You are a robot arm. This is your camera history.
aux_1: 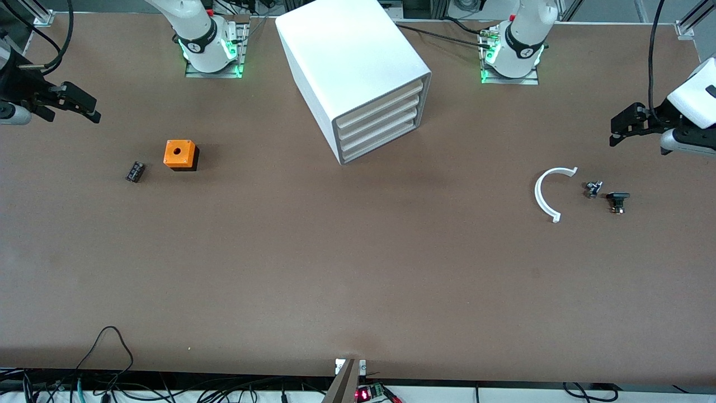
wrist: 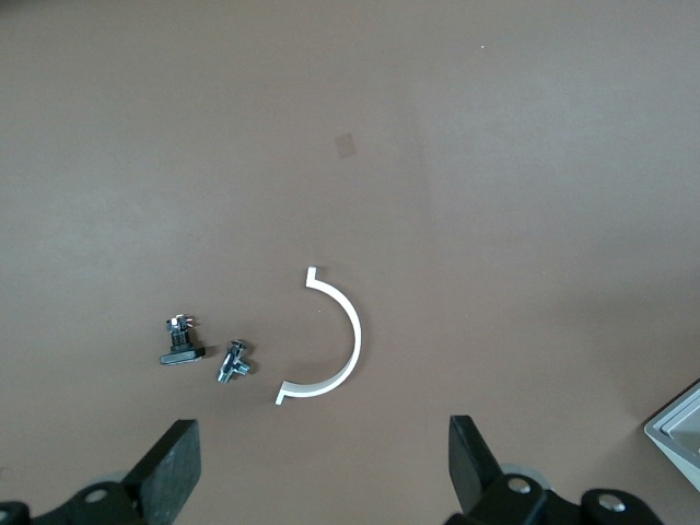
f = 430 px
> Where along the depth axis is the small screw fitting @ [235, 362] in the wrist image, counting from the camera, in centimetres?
That's 57.7 cm.
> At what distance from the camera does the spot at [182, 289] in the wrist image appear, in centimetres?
Somewhere near 58.4 cm.
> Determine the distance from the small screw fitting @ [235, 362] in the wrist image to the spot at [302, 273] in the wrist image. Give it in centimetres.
Somewhere around 15.1 cm.
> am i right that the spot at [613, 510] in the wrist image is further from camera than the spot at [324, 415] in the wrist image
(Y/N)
N.
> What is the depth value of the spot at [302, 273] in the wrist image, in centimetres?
Depth: 57.7 cm.
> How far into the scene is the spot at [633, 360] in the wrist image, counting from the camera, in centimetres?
I'd say 57.7 cm.
